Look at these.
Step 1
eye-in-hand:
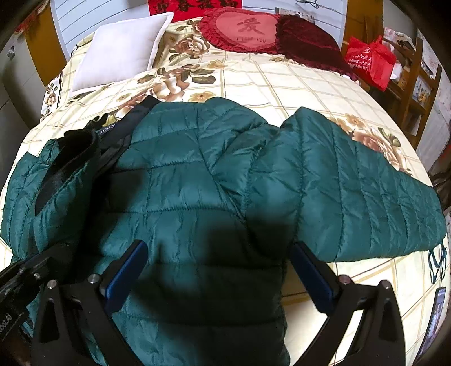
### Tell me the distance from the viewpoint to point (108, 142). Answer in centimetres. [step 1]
21 centimetres

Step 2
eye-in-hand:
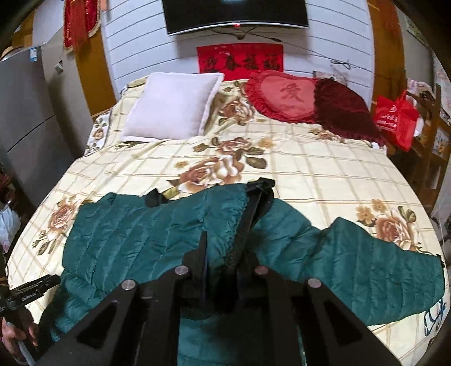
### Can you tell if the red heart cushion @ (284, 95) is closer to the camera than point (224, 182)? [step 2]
no

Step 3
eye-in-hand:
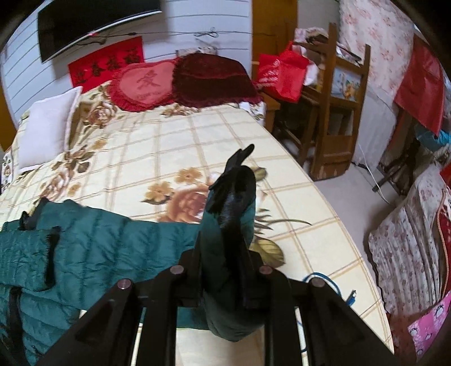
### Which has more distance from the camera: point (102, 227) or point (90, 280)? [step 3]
point (102, 227)

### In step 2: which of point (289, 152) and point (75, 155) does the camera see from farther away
point (75, 155)

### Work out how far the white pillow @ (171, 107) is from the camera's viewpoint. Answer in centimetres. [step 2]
64 centimetres

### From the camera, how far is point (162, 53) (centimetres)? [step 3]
70 centimetres

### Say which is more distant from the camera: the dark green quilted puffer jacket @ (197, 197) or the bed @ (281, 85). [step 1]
the bed

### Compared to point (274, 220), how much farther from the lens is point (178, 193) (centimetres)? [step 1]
4 centimetres

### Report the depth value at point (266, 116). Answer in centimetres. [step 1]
26 centimetres

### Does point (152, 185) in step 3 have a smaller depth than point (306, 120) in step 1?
no

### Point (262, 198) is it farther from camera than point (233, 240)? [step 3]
yes

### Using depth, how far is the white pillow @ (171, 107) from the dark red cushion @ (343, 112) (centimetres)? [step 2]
88 centimetres

